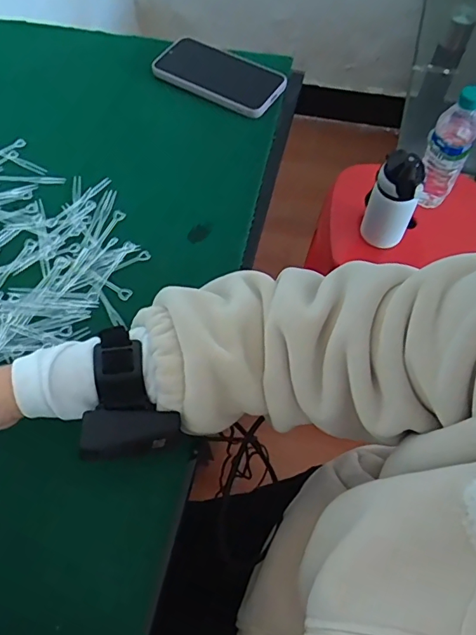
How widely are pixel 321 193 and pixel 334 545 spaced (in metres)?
1.257

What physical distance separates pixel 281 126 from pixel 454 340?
1.264ft

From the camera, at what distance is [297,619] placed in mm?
403

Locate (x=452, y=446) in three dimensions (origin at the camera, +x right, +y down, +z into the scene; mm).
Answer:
(119, 72, 269)

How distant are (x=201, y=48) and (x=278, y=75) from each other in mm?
104

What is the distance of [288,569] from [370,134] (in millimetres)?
1455

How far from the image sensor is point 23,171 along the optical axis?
0.543 m

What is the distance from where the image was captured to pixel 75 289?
468 millimetres

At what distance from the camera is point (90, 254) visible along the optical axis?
0.485m

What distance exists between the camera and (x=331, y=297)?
35.2cm

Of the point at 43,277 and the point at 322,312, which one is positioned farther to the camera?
the point at 43,277

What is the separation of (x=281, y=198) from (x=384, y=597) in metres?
1.292

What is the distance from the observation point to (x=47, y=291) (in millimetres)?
467

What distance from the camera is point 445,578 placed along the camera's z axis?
238 millimetres

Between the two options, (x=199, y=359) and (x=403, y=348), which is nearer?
(x=403, y=348)

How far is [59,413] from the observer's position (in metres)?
0.362

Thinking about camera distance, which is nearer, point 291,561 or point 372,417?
point 372,417

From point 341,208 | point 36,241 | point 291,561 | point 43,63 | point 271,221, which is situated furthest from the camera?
point 271,221

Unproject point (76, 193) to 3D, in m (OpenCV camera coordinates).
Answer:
(-0.171, -0.131, 0.522)

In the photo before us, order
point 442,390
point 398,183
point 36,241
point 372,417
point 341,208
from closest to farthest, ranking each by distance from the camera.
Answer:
1. point 442,390
2. point 372,417
3. point 36,241
4. point 398,183
5. point 341,208

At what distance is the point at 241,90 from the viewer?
1.924 feet

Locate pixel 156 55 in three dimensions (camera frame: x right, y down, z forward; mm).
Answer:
(-101, -324, 613)

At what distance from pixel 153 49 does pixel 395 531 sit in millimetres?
608
